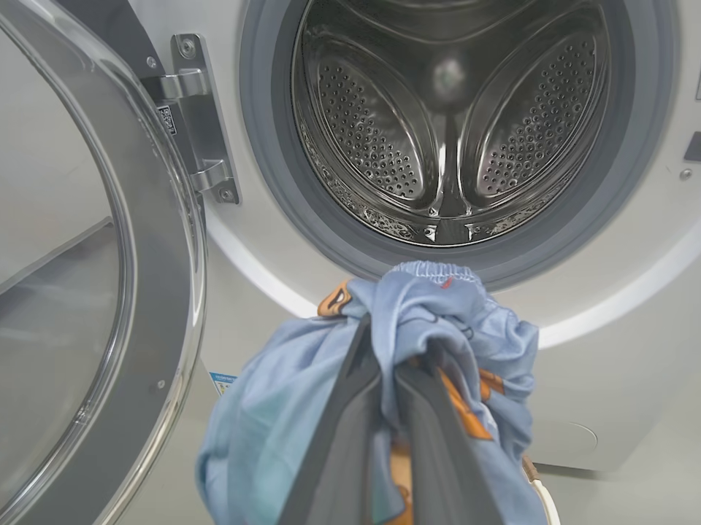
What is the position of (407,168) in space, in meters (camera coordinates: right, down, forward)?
(0.112, -0.184, 0.697)

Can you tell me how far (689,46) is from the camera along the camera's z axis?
0.709 feet

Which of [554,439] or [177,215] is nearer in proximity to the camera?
[177,215]

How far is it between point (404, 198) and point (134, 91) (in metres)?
0.602

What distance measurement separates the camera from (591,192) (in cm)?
29.0

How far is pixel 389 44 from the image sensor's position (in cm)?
57.9

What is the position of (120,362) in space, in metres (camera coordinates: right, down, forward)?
(-0.156, 0.068, 0.249)

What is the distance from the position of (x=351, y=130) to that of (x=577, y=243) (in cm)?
48.8

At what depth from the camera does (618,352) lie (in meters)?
0.339

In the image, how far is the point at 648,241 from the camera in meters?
0.293

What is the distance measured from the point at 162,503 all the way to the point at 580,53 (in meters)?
0.896

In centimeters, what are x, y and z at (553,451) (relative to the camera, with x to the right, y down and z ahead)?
(27.8, 26.0, 45.2)

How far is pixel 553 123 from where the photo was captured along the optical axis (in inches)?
22.62

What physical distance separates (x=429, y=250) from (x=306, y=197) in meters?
0.135

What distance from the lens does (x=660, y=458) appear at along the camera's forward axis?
1.715 feet

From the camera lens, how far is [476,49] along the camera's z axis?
542mm

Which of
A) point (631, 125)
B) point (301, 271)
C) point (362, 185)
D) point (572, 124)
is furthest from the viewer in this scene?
point (362, 185)

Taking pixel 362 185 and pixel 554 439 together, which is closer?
pixel 554 439

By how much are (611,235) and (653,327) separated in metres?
0.105

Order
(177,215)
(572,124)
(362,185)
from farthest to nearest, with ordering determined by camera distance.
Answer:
1. (362,185)
2. (572,124)
3. (177,215)

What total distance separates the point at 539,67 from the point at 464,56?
118 millimetres

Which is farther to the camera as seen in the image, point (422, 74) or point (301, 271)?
point (422, 74)

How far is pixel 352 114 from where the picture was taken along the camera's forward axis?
0.674 meters
